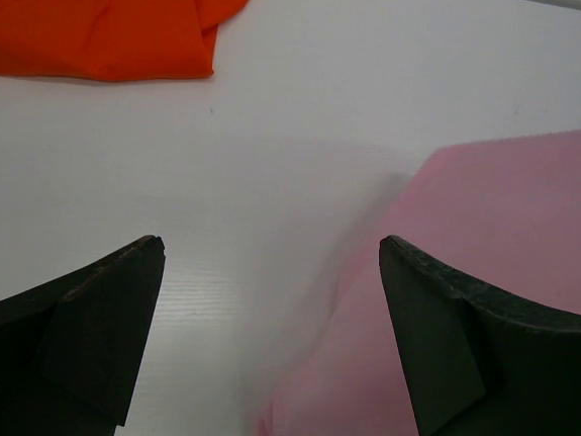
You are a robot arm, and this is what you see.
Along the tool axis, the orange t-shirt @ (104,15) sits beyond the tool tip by 30.6 centimeters.
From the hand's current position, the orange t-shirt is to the left.
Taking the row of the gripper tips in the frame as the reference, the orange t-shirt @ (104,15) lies above it.
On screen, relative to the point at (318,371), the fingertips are higher.
